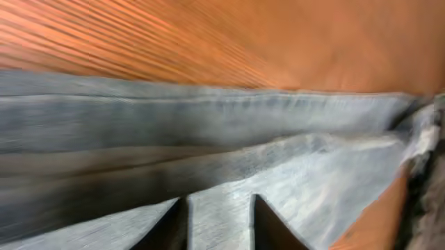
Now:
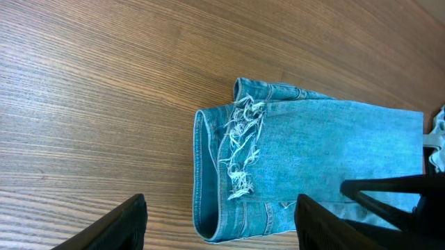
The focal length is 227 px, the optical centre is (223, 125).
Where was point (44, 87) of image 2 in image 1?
out of view
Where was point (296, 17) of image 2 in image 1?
out of view
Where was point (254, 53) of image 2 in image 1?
[308, 11]
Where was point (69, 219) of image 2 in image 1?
out of view
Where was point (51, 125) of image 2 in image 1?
out of view
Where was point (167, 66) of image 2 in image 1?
[181, 13]
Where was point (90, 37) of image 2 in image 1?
out of view
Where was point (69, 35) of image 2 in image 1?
out of view
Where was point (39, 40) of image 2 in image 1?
out of view
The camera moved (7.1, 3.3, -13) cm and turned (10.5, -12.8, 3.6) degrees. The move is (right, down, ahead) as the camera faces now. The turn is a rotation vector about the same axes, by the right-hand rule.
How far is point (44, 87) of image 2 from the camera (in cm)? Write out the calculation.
In image 1: out of view, so can't triangulate
Estimated depth ≈ 22.5 cm
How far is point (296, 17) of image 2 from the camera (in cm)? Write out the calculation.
In image 1: out of view, so can't triangulate
Estimated depth ≈ 36.0 cm
